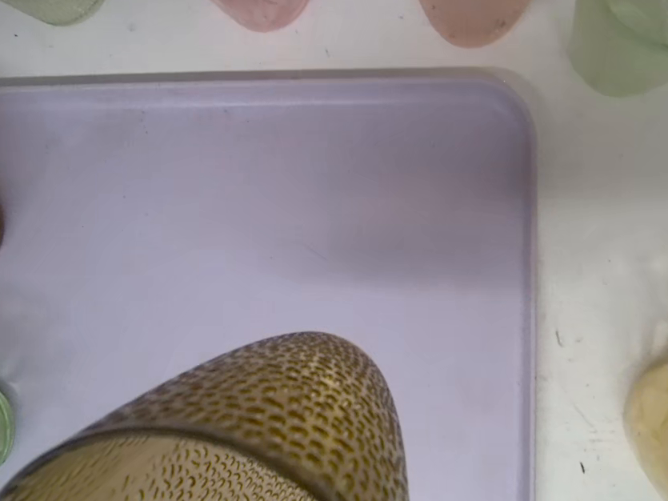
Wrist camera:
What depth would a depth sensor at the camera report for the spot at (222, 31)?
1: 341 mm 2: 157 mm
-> 1: 341 mm
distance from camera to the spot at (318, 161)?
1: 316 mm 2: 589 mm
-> 1: 316 mm
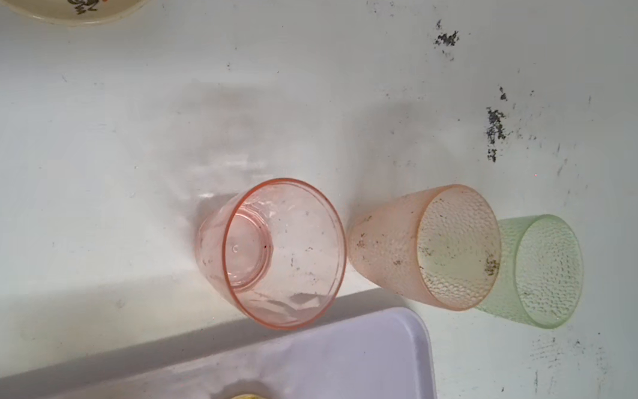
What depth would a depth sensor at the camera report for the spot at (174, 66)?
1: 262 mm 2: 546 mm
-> 1: 262 mm
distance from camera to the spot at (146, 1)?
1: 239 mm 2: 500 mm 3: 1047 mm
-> 1: 239 mm
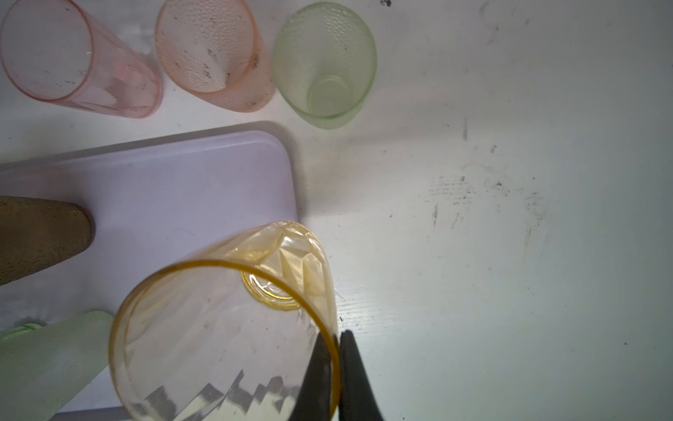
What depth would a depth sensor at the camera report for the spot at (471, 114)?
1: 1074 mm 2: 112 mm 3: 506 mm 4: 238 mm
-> 4: 238 mm
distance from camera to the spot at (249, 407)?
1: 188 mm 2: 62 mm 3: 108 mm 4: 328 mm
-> 3: 108 mm
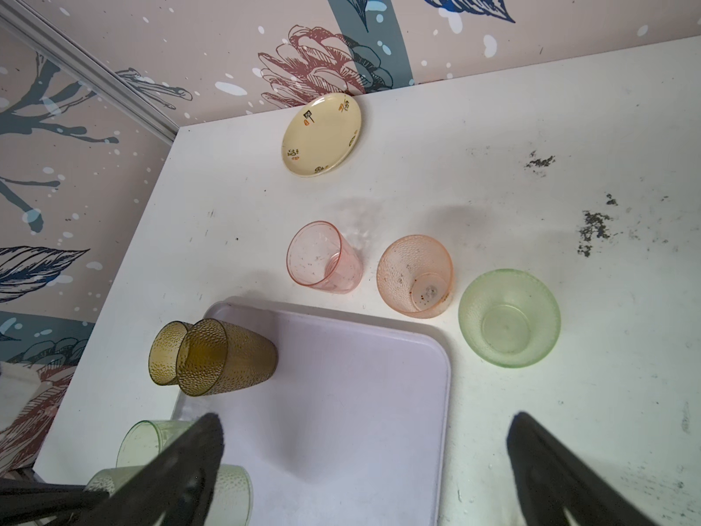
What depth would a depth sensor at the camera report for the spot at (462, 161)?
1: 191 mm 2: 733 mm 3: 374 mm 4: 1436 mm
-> 3: 374 mm
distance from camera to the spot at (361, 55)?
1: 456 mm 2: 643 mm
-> 1: 456 mm
